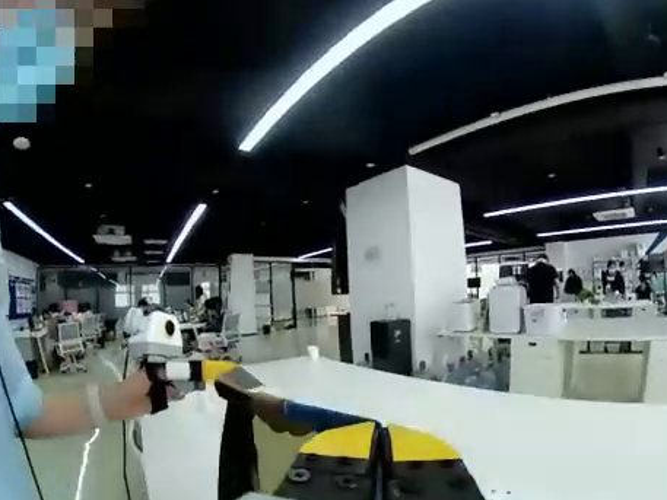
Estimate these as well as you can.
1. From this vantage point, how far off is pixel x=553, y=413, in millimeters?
658 millimeters
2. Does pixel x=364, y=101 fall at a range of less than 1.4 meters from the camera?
no
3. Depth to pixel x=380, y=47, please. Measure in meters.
1.818 meters
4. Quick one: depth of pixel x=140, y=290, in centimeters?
555.9 centimeters
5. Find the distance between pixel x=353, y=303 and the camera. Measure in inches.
137.7 inches
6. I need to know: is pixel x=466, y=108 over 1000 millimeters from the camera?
yes
